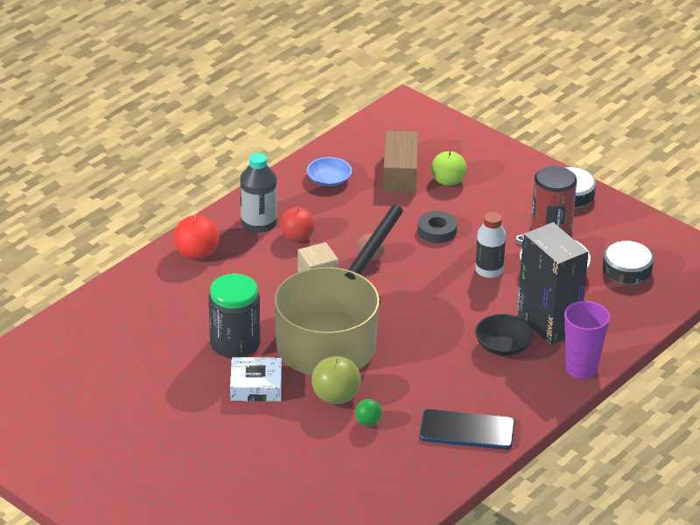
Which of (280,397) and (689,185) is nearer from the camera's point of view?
(280,397)

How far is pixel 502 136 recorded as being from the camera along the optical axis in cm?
418.7

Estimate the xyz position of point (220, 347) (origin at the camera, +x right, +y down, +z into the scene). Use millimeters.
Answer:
(-212, 139, 3663)

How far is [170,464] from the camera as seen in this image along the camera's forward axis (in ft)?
11.405

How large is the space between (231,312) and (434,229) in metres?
0.484

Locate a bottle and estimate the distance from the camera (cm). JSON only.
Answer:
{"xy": [491, 246], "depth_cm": 381.2}

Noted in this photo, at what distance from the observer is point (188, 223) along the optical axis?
3845 millimetres

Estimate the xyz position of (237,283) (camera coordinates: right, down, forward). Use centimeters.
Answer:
(-18.2, 3.3, 363.9)

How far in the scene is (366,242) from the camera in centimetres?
385.3

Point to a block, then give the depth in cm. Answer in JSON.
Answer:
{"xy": [400, 162], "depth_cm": 402.1}

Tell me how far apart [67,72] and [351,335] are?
80.83 inches

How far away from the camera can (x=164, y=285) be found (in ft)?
12.543

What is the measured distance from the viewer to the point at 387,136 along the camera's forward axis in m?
4.083

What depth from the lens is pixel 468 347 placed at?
12.160 feet

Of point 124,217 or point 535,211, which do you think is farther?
point 124,217

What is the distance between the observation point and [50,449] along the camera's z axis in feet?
11.478

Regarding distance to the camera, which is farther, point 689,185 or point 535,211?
point 689,185

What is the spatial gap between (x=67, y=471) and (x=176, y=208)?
1.620m

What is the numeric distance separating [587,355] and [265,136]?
179.1cm
